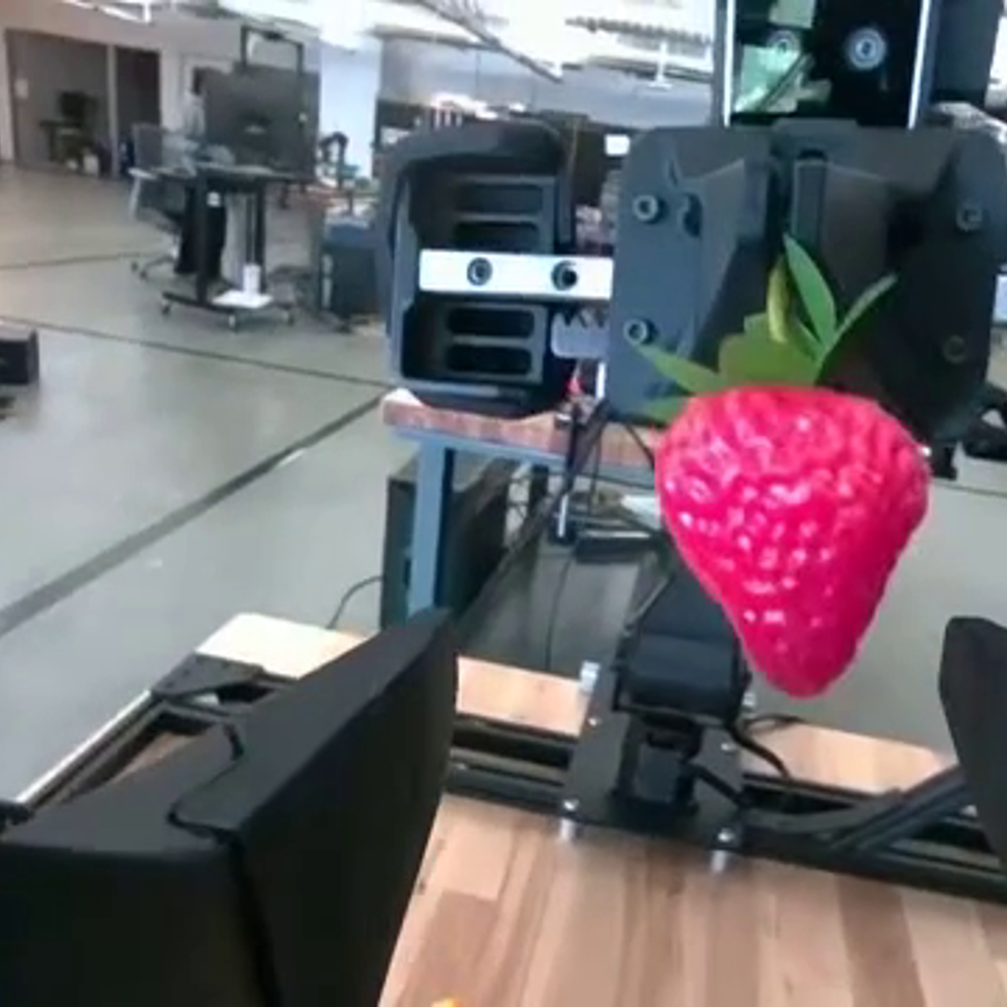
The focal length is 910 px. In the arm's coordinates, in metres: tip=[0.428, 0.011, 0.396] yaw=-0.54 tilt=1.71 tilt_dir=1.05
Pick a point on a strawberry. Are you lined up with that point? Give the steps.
Strawberry: at (793, 527)
Going straight down, the gripper lands at: (699, 669)
Error right in the image ≈ 0.006 m
Error up in the image ≈ -0.008 m, after correcting for the viewing angle (in raw pixels, the point is above the landing spot)
Image right, in the arm's axes = (cos(yaw), sin(yaw)) = (cos(-0.54), sin(-0.54)) = (0.858, -0.514)
Image up, in the arm's axes = (-sin(yaw), cos(yaw)) = (0.514, 0.858)
Move = error right × image right + error up × image up = 0.006 × (0.858, -0.514) + (-0.008) × (0.514, 0.858) = (0.001, -0.010) m
New position = tip + move = (0.428, 0.011) + (0.001, -0.010) = (0.429, 0.001) m
Length of the move = √(0.001² + (-0.010)²) = 0.010 m
Lined up (within 0.02 m)? 0.010 < 0.02, so yes
